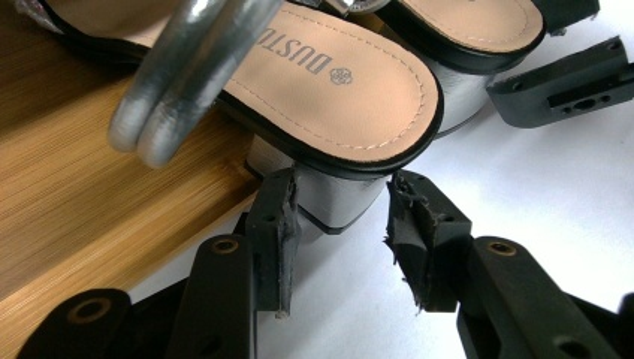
**Question:** Which is the more distant of the spot at pixel (405, 287) and the spot at pixel (446, 271)?
**Answer:** The spot at pixel (405, 287) is further away.

**Question:** Find the distance between the spot at pixel (50, 228) and the spot at pixel (38, 249).
**Answer:** About 0.008 m, straight-line.

**Question:** I need to know: is the spot at pixel (50, 228) nearer the camera than the spot at pixel (27, 15) is?
**Answer:** Yes.

**Question:** How far is it from the spot at pixel (29, 317) over to the spot at pixel (405, 287)?
**Answer:** About 0.136 m, straight-line.

**Question:** What's the camera depth reading for the spot at pixel (94, 124)?
**Answer:** Roughly 0.139 m from the viewpoint.

**Question:** Distance from the spot at pixel (27, 15) to the spot at pixel (446, 271)?
**Answer:** roughly 0.209 m

**Question:** Distance from camera to the spot at pixel (38, 249): does it exceed 0.19 m?
**Answer:** No.

